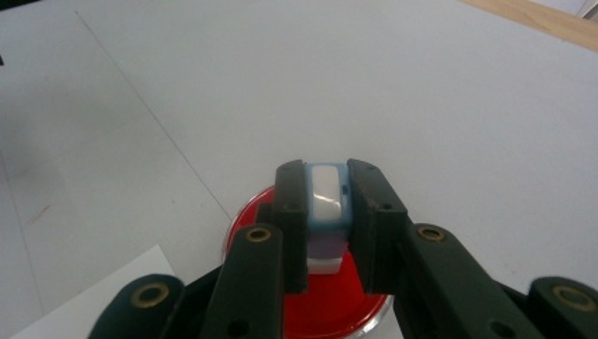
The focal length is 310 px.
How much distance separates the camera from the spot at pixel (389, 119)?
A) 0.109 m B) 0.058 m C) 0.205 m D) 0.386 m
C)
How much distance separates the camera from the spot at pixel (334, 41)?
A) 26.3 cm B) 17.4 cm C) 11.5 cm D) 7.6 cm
A)
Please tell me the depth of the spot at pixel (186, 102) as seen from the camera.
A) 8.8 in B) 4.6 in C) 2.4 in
A)
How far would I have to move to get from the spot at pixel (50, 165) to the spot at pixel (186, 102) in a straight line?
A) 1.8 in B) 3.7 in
B)
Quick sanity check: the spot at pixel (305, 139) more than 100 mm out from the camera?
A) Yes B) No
A)
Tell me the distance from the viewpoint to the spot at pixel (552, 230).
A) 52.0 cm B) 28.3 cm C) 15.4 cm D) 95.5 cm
C)
